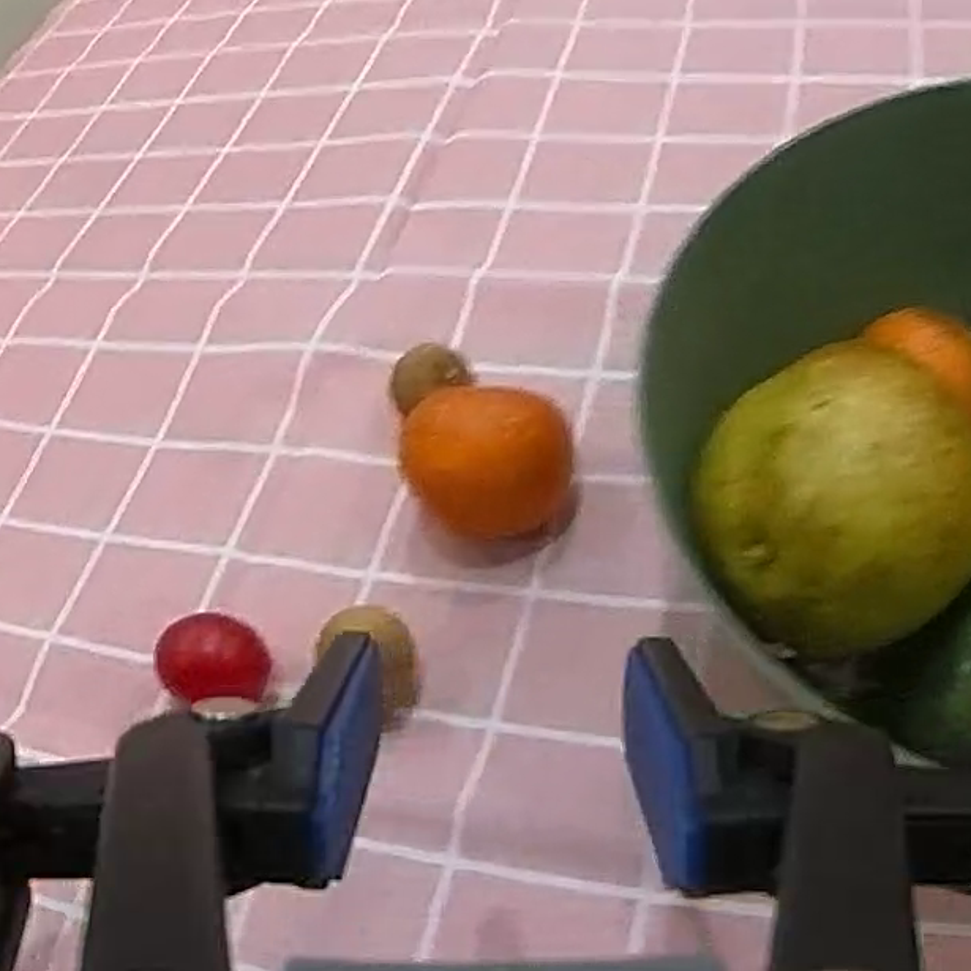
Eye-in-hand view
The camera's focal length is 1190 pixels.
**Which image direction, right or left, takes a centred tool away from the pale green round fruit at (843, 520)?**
Left.

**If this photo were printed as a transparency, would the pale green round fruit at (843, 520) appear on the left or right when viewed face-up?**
Right.

